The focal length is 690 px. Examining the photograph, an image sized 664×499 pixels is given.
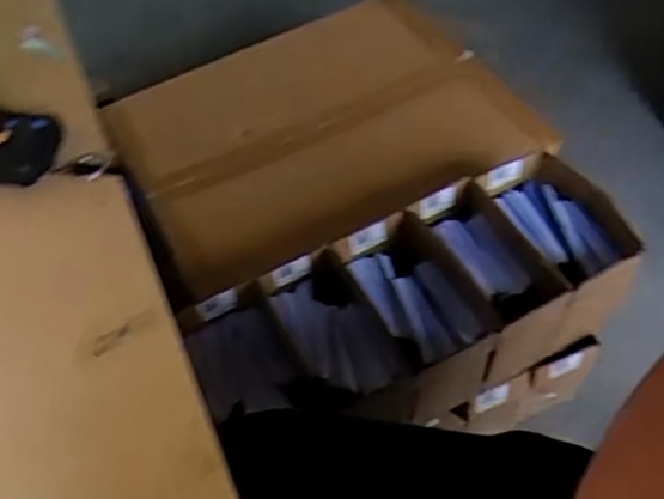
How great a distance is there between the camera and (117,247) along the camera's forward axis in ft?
1.74

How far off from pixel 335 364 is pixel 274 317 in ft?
0.43

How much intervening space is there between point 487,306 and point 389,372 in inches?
8.76

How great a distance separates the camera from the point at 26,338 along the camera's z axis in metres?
0.47

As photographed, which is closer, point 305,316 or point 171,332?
point 171,332

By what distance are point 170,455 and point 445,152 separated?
198.5 centimetres

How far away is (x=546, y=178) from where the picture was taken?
1.29 meters

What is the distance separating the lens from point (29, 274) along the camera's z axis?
0.50 meters

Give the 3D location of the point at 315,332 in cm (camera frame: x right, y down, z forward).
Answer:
(-2.5, 12.2, 103.3)

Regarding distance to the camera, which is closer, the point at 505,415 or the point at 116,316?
the point at 116,316

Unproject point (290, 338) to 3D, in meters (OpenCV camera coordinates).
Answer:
(-0.063, 0.131, 1.032)

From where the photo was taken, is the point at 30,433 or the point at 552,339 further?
the point at 552,339

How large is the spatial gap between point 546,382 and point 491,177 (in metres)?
0.37

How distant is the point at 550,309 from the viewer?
1.00 meters

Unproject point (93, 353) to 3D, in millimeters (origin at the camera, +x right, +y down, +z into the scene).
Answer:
(-162, 71, 467)

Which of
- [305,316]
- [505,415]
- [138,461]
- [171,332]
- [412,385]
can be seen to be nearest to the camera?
[138,461]

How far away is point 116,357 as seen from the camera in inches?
18.38

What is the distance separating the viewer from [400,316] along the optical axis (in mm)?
1018

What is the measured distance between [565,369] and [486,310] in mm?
273

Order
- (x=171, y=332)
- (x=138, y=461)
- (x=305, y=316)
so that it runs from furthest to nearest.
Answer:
(x=305, y=316)
(x=171, y=332)
(x=138, y=461)

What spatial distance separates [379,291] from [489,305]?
0.17m

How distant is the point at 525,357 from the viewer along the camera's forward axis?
111.1 centimetres

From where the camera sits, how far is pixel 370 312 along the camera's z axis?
1.01m
